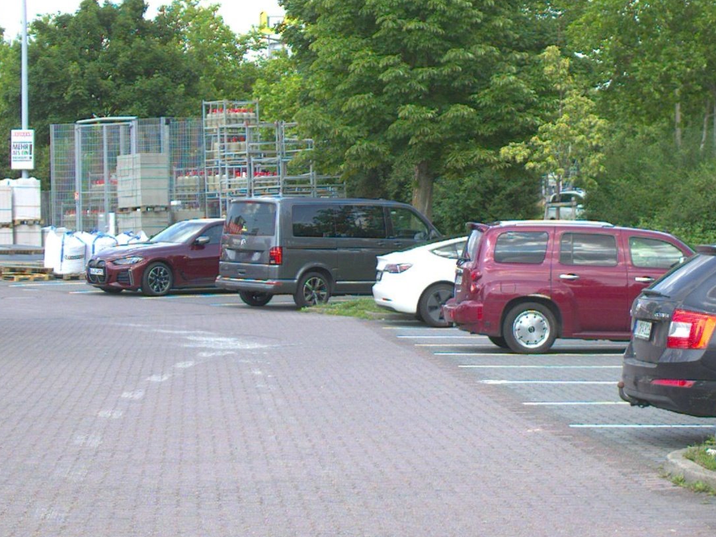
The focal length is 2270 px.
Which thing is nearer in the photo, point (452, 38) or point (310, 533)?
point (310, 533)

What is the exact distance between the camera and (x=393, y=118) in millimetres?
47679

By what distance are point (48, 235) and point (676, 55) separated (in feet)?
68.3

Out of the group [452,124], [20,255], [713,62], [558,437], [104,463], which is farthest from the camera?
[713,62]

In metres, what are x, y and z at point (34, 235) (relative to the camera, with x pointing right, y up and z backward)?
(-8.40, 0.86, -58.64)

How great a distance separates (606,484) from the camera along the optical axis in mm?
13665

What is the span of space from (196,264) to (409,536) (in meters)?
32.6

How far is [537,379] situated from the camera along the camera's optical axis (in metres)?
22.7

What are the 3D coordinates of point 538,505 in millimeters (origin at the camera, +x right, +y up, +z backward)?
(1004, -1312, -12650)

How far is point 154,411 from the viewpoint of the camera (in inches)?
734

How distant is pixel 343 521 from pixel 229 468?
9.14ft

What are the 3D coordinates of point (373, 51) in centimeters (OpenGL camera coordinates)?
(34, 454, -4763)

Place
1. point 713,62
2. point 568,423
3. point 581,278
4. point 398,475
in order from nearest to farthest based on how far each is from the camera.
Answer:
point 398,475, point 568,423, point 581,278, point 713,62

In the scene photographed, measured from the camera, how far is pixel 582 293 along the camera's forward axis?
2673 cm

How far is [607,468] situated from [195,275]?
29.5 meters

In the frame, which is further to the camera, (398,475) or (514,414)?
(514,414)

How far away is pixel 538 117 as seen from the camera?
46257 millimetres

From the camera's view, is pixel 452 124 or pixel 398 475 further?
pixel 452 124

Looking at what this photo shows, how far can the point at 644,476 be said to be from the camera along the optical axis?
14037 mm

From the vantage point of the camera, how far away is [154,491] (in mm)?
13035

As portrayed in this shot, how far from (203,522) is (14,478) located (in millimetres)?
2332

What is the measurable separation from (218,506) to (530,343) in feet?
47.6

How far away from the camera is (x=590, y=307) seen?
2678 centimetres
